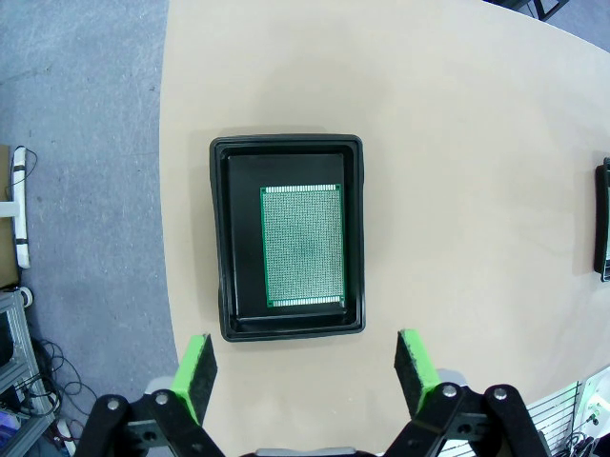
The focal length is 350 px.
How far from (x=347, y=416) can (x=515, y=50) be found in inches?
20.45

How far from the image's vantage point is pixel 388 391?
37.0 cm

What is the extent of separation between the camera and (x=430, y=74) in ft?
1.128

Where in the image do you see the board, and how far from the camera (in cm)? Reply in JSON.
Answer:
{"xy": [301, 246], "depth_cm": 33.8}

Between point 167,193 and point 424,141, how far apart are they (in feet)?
0.899

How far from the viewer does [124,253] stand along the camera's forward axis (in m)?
1.140

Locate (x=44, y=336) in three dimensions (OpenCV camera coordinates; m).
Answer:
(-1.119, 0.443, 1.118)

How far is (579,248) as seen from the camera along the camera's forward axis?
397 millimetres

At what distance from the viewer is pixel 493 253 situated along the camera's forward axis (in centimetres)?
37.3

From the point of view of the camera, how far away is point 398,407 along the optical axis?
37.4cm

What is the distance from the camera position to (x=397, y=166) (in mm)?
347

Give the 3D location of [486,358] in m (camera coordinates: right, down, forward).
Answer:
(0.236, 0.164, 0.386)

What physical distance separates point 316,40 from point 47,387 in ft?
5.386

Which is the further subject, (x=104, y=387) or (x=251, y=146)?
(x=104, y=387)

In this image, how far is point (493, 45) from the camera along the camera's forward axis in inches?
13.84

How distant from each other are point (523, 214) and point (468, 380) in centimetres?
22.5

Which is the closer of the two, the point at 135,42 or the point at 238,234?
the point at 238,234

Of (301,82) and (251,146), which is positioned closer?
(251,146)
